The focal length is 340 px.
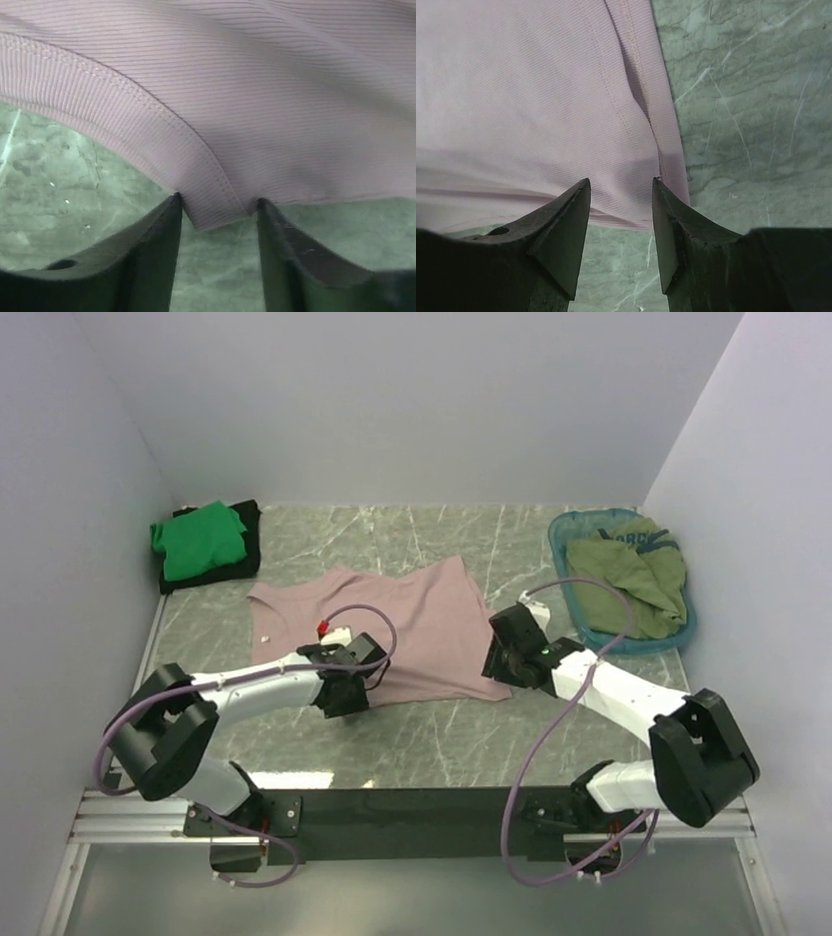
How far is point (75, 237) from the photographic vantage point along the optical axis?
0.562 feet

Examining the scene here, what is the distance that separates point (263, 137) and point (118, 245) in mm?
74

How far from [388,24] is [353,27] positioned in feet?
0.042

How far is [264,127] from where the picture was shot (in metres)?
0.137

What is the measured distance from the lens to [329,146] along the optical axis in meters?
0.140

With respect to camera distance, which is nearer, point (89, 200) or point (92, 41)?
point (92, 41)

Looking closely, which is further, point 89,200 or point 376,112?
point 89,200

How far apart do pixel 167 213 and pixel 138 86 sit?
0.166 feet

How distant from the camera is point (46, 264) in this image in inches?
7.08

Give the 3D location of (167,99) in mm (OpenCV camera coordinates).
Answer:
(-16, -22, 135)

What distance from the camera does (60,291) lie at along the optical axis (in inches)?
1.86

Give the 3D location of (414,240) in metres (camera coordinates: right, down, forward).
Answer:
(0.107, 0.044, 0.165)

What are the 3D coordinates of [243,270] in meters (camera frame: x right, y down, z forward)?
(0.019, 0.061, 0.178)

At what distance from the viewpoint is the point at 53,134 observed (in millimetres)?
147

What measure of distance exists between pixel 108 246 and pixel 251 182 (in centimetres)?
7.5

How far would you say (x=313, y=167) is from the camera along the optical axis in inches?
5.71

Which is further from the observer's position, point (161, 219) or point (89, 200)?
point (89, 200)

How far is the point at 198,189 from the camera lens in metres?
0.151

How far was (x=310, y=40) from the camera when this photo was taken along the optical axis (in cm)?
12.0

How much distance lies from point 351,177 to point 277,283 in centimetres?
8.9

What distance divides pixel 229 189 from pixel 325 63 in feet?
0.216
